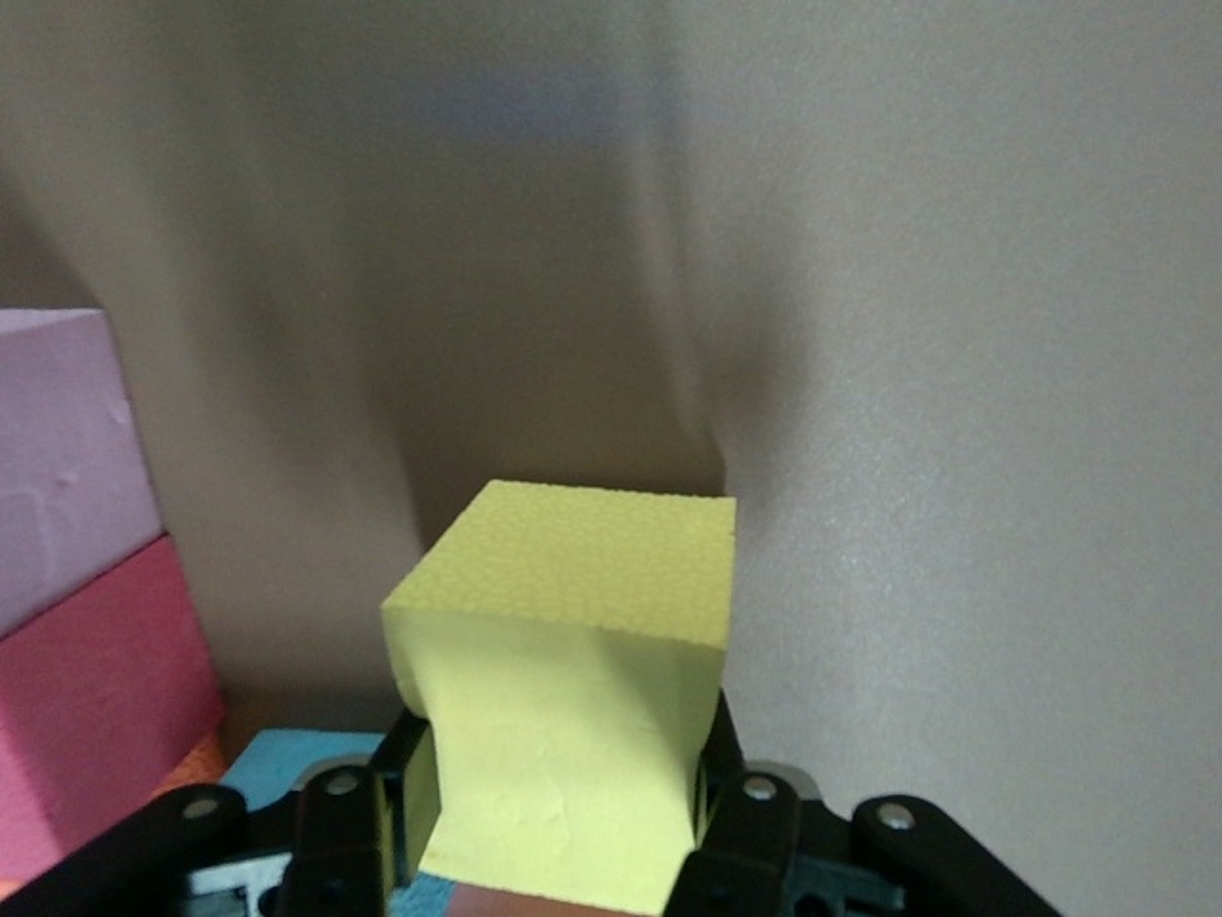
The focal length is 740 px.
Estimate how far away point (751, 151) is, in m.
0.153
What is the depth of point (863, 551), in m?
0.181
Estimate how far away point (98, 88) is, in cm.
16.3
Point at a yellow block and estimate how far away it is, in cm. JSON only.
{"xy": [558, 631], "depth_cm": 12.2}
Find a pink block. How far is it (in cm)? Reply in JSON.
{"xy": [107, 682], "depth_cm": 17.9}
